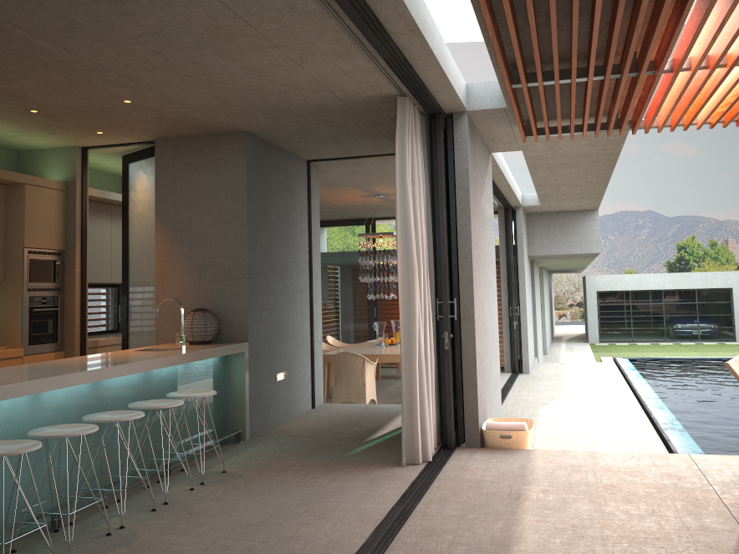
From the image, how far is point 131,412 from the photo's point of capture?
4.81 meters

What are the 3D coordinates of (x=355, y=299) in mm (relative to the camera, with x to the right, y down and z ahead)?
(-302, 485, 16209)

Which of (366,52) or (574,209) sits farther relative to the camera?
(574,209)

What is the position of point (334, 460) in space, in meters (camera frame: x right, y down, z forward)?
(-0.28, 1.48, 6.07)

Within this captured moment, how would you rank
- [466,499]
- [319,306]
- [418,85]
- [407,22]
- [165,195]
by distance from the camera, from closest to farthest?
[407,22], [466,499], [418,85], [165,195], [319,306]

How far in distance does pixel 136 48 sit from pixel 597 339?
93.1 ft

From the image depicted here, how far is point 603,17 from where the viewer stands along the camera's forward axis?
4.33m

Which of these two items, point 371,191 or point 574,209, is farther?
point 574,209

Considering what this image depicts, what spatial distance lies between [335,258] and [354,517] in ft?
39.2

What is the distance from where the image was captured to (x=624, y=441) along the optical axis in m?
8.07

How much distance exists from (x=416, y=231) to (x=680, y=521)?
2.86 meters

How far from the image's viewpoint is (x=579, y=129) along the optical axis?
6906 mm

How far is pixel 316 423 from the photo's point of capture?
7.82 m

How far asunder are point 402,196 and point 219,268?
7.22 ft

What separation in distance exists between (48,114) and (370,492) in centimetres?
415

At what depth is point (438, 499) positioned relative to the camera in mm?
4974

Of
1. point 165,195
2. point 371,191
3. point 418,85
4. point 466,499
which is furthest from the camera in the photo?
point 371,191

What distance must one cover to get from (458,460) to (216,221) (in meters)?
3.20

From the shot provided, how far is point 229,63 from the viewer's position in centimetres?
501

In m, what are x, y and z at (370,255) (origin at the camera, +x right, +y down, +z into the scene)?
(0.02, -0.37, 12.41)

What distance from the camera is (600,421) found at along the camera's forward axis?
9278mm

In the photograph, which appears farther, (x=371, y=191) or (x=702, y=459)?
(x=371, y=191)

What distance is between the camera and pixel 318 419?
26.5 ft
